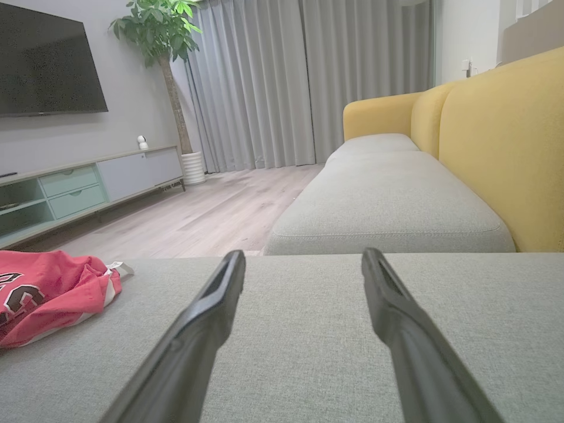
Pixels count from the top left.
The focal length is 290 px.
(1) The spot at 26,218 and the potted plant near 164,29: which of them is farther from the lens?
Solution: the potted plant near 164,29
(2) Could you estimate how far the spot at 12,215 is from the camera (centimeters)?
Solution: 185.0 cm
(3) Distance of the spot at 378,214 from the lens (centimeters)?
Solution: 67.5 cm
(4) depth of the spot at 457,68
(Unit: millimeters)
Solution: 2221 mm
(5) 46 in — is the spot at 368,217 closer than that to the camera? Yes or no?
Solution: yes
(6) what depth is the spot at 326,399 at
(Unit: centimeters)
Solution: 21.2 cm
